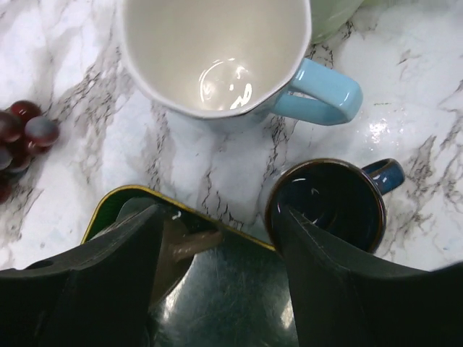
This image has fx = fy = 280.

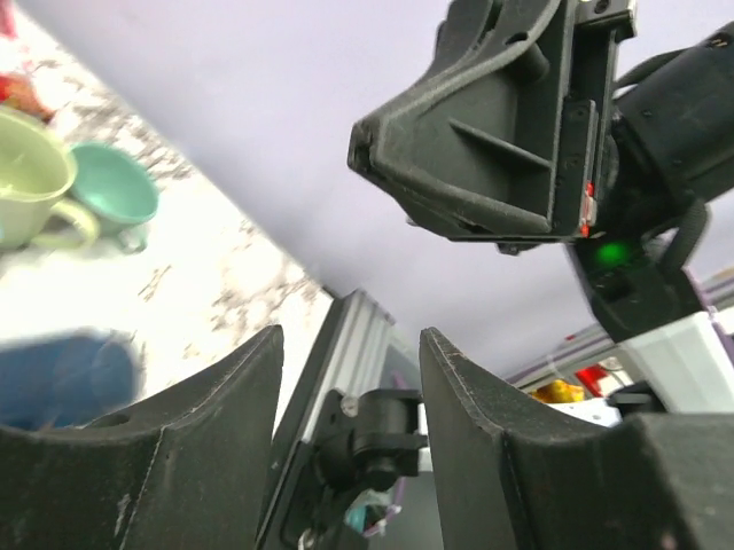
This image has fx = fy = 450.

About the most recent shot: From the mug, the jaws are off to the right as seen in the photo.
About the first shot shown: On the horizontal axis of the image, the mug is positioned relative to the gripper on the right.
